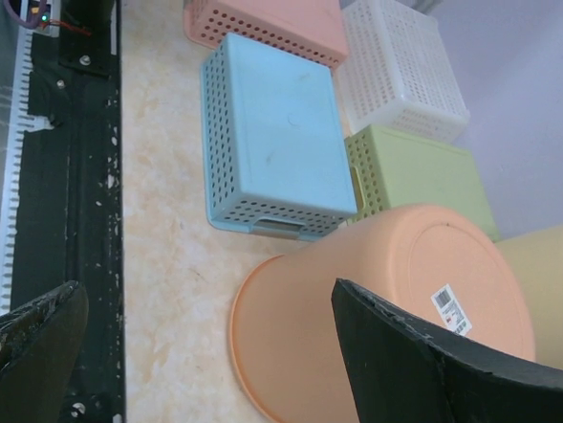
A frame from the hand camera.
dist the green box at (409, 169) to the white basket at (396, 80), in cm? They're about 17.6 cm apart.
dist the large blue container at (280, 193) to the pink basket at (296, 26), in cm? They're about 33.2 cm apart.
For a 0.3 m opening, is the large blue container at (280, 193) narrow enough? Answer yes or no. yes
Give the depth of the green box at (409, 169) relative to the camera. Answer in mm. I'd estimate 679 mm.
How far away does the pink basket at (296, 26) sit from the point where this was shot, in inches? The pink basket at (296, 26) sits about 26.8 in away.
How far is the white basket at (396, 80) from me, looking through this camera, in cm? 73.4 cm.
